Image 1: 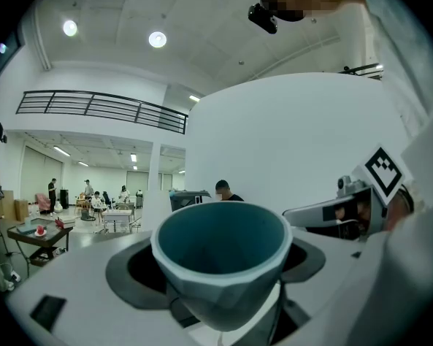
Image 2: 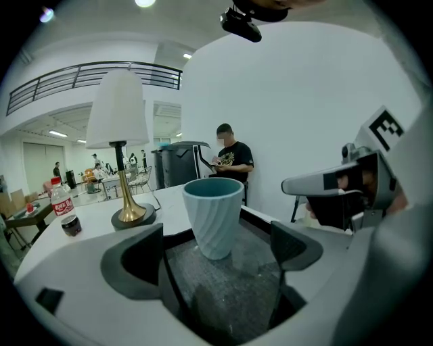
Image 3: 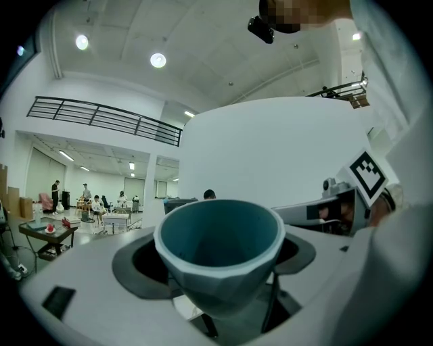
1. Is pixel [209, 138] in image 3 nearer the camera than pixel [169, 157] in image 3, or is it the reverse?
Pixel [209, 138] in image 3.
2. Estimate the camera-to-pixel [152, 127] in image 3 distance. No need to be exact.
3.1 m.
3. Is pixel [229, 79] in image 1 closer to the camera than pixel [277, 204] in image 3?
No.
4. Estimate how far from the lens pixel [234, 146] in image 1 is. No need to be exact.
1.8 m.
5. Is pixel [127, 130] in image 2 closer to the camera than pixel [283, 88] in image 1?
Yes.
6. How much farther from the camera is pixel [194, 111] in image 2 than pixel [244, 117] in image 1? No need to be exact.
0.4 m.
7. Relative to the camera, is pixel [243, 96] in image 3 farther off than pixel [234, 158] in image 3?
Yes.
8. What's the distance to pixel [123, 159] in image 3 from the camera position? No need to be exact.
3.2 m.
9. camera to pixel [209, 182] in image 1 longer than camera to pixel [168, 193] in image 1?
Yes.
